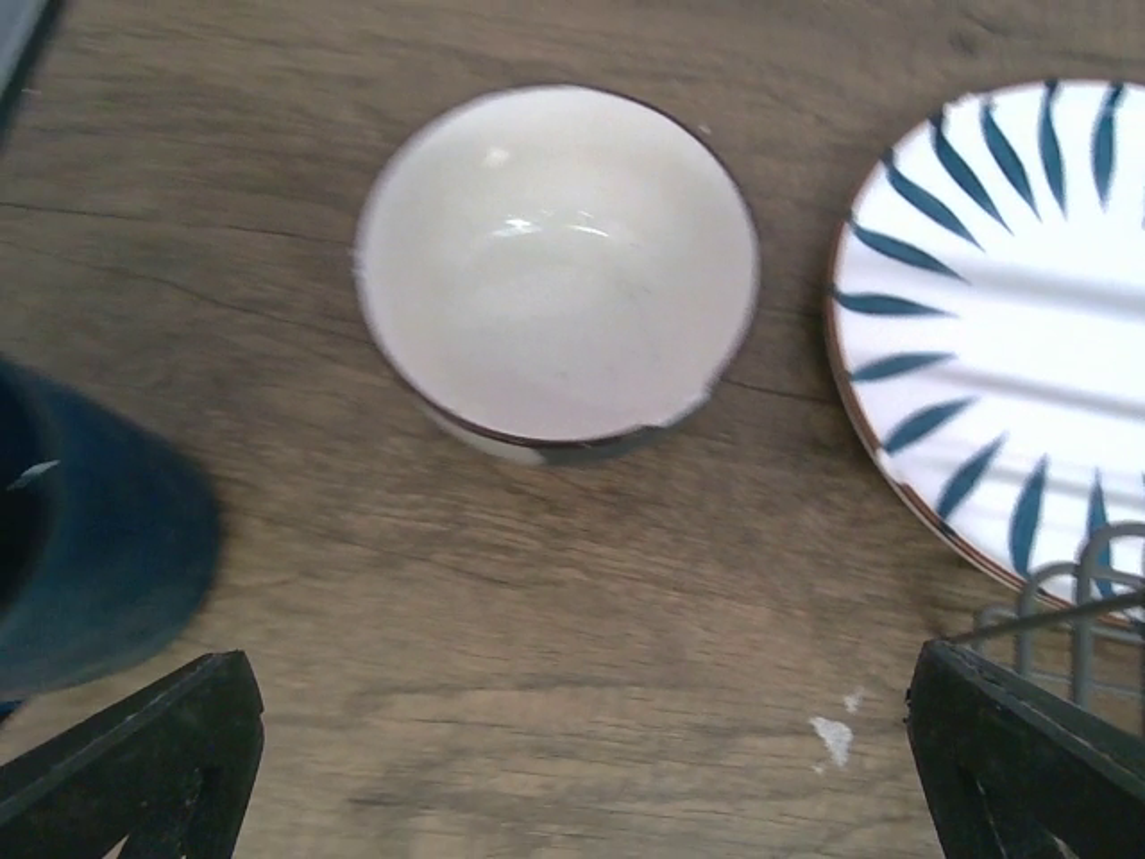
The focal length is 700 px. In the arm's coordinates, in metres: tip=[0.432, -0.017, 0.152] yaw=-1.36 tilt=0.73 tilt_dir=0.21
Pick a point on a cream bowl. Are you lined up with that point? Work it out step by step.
Cream bowl: pixel (559, 249)
Where the gripper would land, going straight down: (582, 669)
Offset right in the picture ~ -0.007 m
Offset up in the picture ~ 0.144 m
Picture right, in the arm's axes = (cos(yaw), sin(yaw)) = (cos(-1.36), sin(-1.36)) = (0.209, -0.978)
Picture up, in the arm's axes = (-sin(yaw), cos(yaw)) = (0.978, 0.209)
Move = offset right * picture right + offset up * picture up = -0.007 * (0.209, -0.978) + 0.144 * (0.978, 0.209) = (0.139, 0.037) m
Target = tip + move = (0.432, -0.017) + (0.139, 0.037) = (0.571, 0.020) m
Length of the move = sqrt(0.139**2 + 0.037**2) = 0.144 m
Lined up (within 0.02 m)? 0.144 >= 0.02, so no
